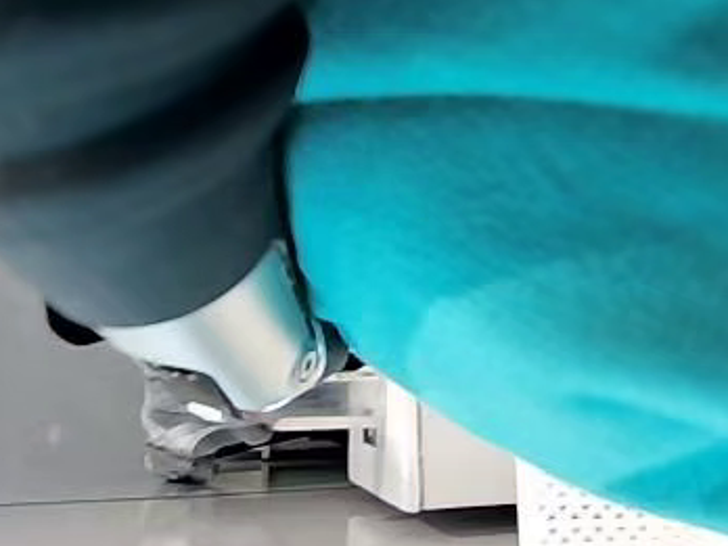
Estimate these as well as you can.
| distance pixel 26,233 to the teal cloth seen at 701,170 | 7.9 cm |
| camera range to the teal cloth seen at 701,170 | 6.8 cm |
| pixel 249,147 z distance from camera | 7.9 cm |
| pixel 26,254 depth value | 8.4 cm |
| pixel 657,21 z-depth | 6.3 cm |
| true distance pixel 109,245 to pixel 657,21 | 6.9 cm |
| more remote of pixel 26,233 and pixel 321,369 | Pixel 321,369 |
